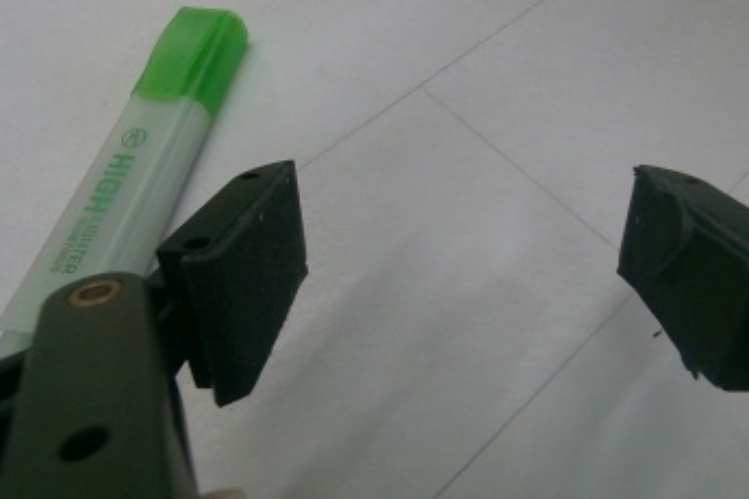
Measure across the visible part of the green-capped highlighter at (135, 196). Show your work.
True size ≈ 2.4 cm
Endpoints: (89, 170), (168, 215)
Apparent size = √((168 - 89)² + (215 - 170)²) = 91 px
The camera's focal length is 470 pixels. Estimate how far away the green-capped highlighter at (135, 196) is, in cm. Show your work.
Depth = focal length · true size / apparent size = 470 · 2.4 / 91 = 12.4 cm
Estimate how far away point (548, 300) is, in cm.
12.4
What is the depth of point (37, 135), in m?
0.154
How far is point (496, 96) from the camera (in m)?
0.155
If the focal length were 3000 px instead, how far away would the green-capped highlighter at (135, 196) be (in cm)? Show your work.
Depth = focal length · true size / apparent size = 3000 · 2.4 / 91 = 79.1 cm
